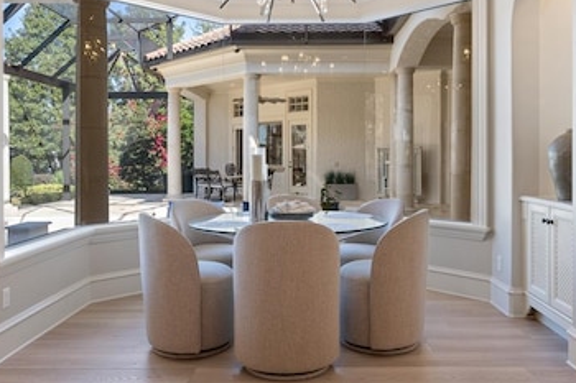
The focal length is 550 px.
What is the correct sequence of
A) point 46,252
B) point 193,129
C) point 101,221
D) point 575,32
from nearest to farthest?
point 575,32 < point 46,252 < point 101,221 < point 193,129

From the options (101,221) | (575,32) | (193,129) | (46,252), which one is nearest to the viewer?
(575,32)

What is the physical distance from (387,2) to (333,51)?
0.93m

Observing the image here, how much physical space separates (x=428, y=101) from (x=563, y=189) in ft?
6.37

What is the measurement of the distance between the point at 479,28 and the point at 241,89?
2711mm

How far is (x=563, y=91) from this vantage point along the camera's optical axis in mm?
4129

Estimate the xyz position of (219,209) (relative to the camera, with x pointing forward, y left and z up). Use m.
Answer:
(4.62, 0.56, -0.14)

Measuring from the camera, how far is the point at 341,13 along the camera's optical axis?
527 cm

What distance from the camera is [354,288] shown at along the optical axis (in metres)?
3.48

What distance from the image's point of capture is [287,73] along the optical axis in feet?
19.7

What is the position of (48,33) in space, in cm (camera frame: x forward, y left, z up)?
(408, 182, 120)

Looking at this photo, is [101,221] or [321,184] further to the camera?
[321,184]

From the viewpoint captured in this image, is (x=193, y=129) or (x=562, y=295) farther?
(x=193, y=129)

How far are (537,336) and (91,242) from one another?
3.37 metres

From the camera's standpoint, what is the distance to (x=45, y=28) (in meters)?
4.03

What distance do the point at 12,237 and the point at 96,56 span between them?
5.72ft

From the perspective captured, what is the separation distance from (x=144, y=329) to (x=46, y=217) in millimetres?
1097

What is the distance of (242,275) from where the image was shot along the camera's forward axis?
10.1ft

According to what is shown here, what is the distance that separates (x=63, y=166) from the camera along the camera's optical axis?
14.4 feet

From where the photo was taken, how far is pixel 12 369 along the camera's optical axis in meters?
3.24

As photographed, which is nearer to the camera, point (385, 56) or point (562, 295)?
point (562, 295)

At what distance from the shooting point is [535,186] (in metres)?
4.13

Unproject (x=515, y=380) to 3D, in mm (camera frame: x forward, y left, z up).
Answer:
(3090, -1206, -987)
